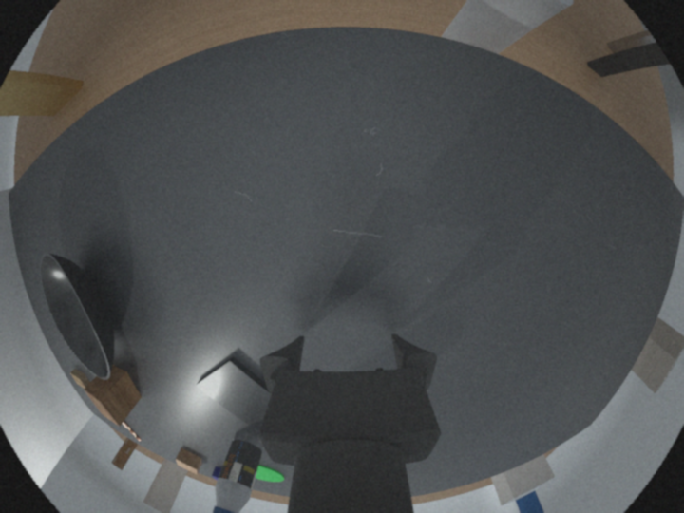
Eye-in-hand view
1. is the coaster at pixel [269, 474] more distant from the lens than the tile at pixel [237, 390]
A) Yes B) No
A
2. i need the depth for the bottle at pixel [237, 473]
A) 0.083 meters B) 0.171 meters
B
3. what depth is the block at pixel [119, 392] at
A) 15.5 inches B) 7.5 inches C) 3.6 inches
B
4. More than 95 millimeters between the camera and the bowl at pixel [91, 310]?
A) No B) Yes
B
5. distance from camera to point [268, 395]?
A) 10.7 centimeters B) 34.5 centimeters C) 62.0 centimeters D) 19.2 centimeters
D
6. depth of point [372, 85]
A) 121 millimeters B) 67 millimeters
A
